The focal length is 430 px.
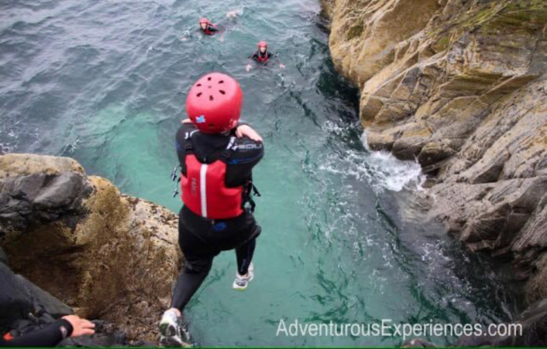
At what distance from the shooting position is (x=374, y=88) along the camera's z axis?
11.0 metres

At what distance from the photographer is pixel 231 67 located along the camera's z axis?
603 inches

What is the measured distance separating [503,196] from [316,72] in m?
8.59

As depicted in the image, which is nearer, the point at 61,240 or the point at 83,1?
the point at 61,240

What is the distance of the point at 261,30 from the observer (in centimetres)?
1753

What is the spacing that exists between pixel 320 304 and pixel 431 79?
569 centimetres

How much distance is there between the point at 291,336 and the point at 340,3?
1257 cm

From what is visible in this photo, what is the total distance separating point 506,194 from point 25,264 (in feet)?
26.1

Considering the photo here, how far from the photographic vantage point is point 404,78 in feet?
33.5

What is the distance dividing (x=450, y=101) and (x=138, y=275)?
7.32 meters

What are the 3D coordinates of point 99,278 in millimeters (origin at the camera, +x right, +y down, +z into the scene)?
(-2814, 1684, 6938)

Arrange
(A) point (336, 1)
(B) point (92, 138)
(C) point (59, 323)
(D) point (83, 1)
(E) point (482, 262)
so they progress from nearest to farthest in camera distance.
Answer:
(C) point (59, 323)
(E) point (482, 262)
(B) point (92, 138)
(A) point (336, 1)
(D) point (83, 1)

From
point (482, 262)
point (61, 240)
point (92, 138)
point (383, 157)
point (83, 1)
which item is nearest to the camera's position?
point (61, 240)

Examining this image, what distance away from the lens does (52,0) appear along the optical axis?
21.4 metres

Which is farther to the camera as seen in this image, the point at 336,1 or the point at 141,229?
the point at 336,1

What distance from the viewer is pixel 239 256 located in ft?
18.5

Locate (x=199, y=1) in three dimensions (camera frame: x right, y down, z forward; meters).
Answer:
(-3.48, -8.11, 20.08)

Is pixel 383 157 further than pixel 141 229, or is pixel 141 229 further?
pixel 383 157

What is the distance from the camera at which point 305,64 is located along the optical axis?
598 inches

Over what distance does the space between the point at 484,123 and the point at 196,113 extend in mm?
6970

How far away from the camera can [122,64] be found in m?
16.1

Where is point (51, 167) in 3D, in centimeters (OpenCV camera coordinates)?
(-350, -11, 678)

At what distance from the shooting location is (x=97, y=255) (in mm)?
7008
